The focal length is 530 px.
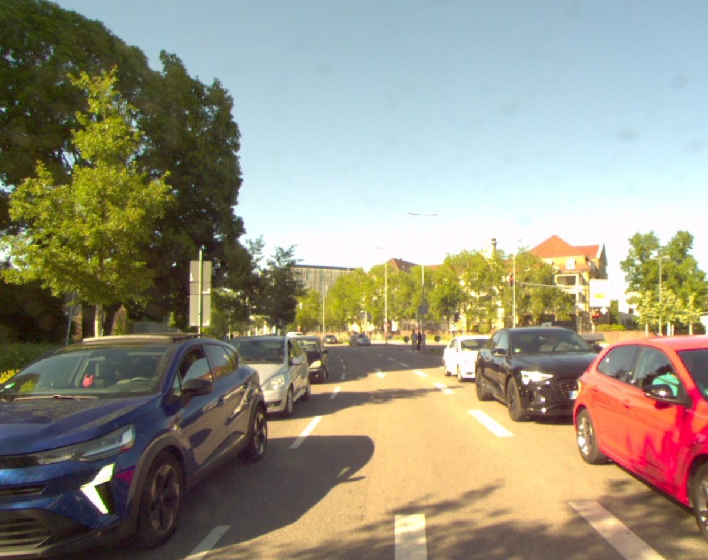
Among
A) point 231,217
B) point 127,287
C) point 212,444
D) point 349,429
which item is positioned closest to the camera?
point 212,444

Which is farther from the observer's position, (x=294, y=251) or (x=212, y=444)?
(x=294, y=251)

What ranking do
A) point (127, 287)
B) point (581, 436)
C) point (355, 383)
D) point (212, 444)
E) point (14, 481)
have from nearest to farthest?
point (14, 481)
point (212, 444)
point (581, 436)
point (127, 287)
point (355, 383)

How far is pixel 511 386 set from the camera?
28.6 feet

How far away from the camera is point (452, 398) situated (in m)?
13.0

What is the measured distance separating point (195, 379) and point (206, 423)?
157 centimetres

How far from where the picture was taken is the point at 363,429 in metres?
9.34

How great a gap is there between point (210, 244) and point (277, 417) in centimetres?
2627

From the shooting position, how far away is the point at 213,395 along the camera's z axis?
5.63 meters

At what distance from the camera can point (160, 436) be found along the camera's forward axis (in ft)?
13.9

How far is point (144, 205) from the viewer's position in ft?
33.5

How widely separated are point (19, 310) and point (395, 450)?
116 feet

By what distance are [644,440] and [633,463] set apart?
0.33 metres

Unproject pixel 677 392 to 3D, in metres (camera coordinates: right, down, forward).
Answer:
(2.56, 0.89, 3.92)

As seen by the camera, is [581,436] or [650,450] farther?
[581,436]

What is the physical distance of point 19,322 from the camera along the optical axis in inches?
1465

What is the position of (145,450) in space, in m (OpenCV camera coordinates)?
(-1.50, 1.25, 3.96)

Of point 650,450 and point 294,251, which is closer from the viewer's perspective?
point 650,450

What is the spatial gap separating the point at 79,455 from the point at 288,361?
30.7 feet

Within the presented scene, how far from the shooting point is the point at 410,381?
707 inches

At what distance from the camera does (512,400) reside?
8833mm

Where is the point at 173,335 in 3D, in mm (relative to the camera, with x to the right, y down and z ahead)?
(-14486, 4775, 45237)

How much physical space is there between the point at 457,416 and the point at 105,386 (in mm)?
6548
